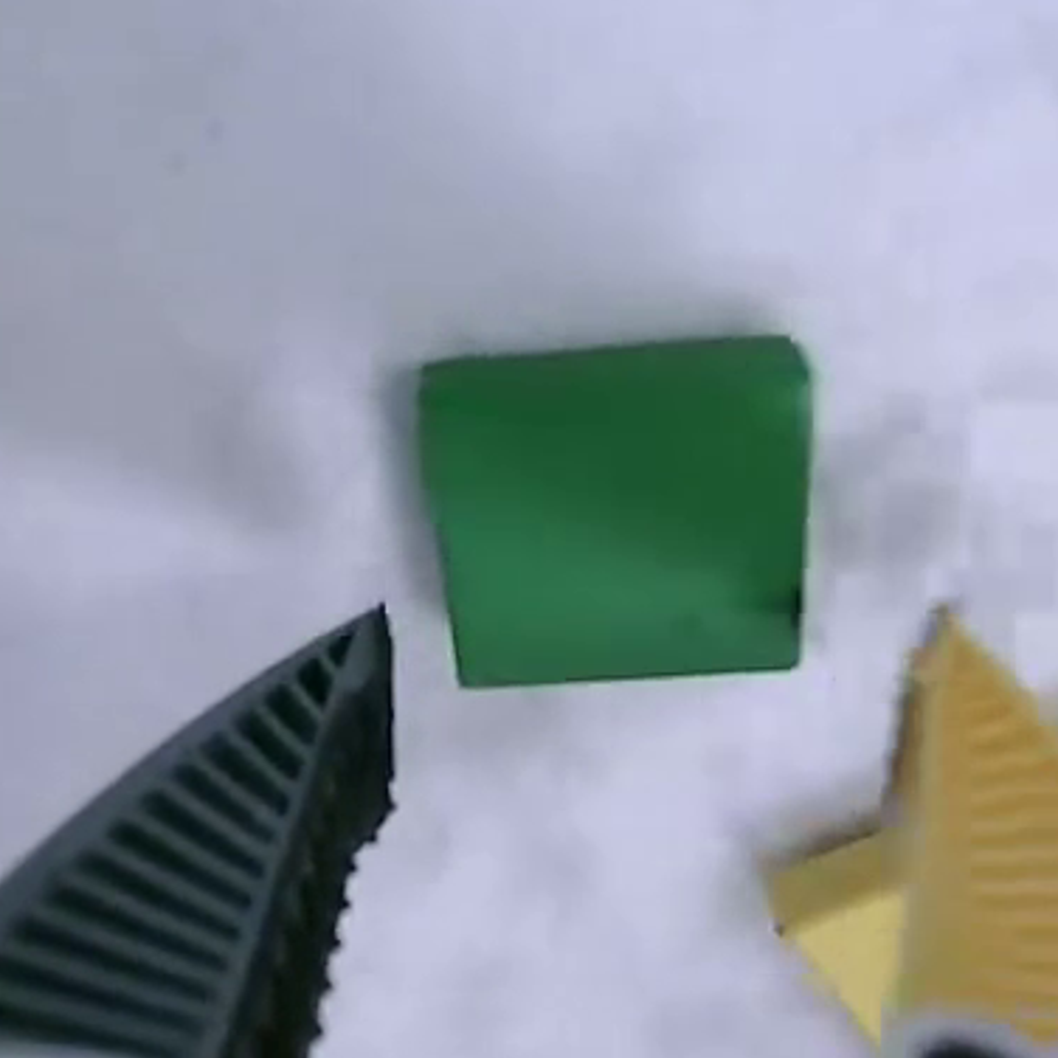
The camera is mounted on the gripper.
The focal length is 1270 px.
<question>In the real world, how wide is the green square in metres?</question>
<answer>0.036 meters</answer>
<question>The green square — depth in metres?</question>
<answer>0.121 meters</answer>
